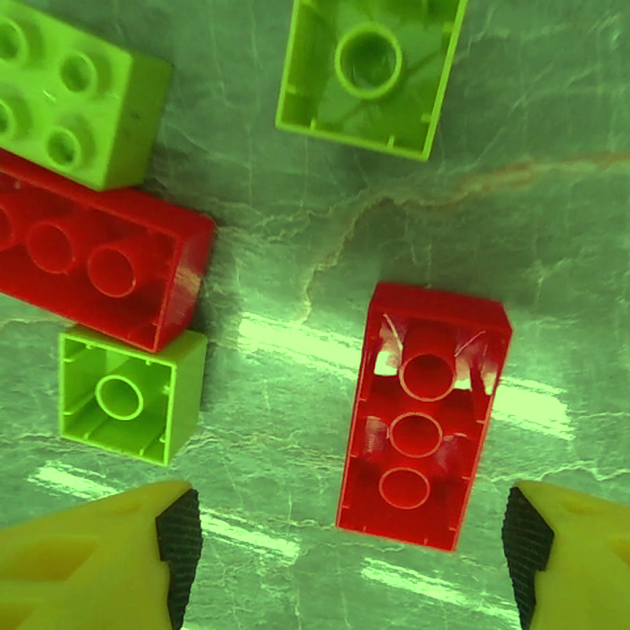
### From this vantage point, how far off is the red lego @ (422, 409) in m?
I'd say 0.12 meters.

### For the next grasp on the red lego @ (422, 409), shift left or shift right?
Right, no doubt.

